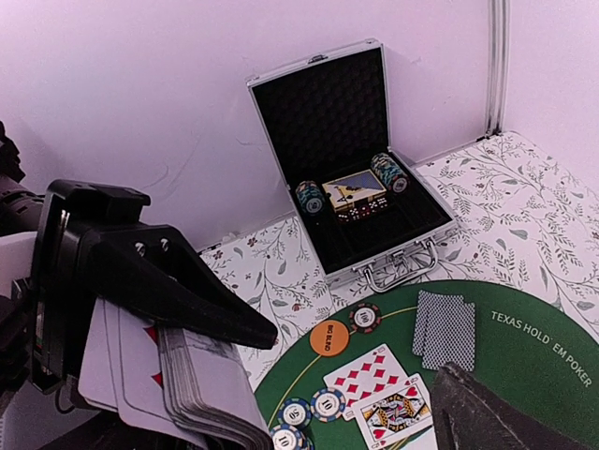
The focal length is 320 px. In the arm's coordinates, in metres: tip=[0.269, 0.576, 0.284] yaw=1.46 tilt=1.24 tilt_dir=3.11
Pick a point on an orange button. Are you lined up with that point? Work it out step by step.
Orange button: at (329, 337)
Spot straight below the gripper: (364, 448)
Gap right in the image ≈ -0.030 m
Gap up in the image ≈ 0.142 m
Image right, in the arm's axes = (cos(yaw), sin(yaw)) = (cos(1.46), sin(1.46)) = (0.111, 0.994)
Image up, in the arm's axes = (-sin(yaw), cos(yaw)) = (-0.994, 0.111)
Move = gap right × image right + gap up × image up = -0.030 × (0.111, 0.994) + 0.142 × (-0.994, 0.111) = (-0.144, -0.014) m
Target = tip + move = (0.269, 0.576) + (-0.144, -0.014) = (0.125, 0.562) m
Length of the move = √((-0.144)² + (-0.014)²) = 0.145 m
Lined up (within 0.02 m)? 0.145 ≥ 0.02, so no
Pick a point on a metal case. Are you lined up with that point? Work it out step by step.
Metal case: at (321, 105)
Spot straight below the gripper: (364, 448)
Gap right in the image ≈ 0.011 m (as if seen from straight overhead; perspective puts the point's pixel left of the landing spot)
Gap up in the image ≈ 0.426 m
Image right, in the arm's axes = (cos(yaw), sin(yaw)) = (cos(1.46), sin(1.46)) = (0.111, 0.994)
Image up, in the arm's axes = (-sin(yaw), cos(yaw)) = (-0.994, 0.111)
Move = gap right × image right + gap up × image up = 0.011 × (0.111, 0.994) + 0.426 × (-0.994, 0.111) = (-0.422, 0.058) m
Target = tip + move = (0.269, 0.576) + (-0.422, 0.058) = (-0.153, 0.634) m
Length of the move = √((-0.422)² + 0.058²) = 0.426 m
Lined up (within 0.02 m)? 0.426 ≥ 0.02, so no
